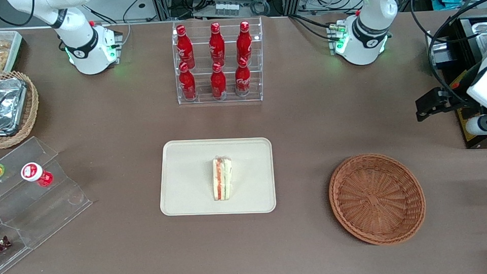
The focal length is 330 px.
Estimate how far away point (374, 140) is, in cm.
114.6
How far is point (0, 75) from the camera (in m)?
1.241
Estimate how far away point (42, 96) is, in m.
1.270
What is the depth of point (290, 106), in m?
1.210
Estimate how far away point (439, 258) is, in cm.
99.5
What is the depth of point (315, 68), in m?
1.267
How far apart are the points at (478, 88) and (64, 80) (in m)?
1.299
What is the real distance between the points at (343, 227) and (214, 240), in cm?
40.5
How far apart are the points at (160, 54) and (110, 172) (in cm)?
51.0
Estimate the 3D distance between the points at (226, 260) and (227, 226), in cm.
10.5
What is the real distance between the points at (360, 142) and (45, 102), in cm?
116.1
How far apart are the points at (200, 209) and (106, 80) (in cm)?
63.5
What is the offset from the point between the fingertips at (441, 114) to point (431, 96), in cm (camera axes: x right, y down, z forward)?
-7.1, -2.2, -8.0
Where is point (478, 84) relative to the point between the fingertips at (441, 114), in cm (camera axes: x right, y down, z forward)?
-7.7, -1.9, -19.7
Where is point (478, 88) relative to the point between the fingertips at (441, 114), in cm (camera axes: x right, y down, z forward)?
-7.8, -1.4, -19.8
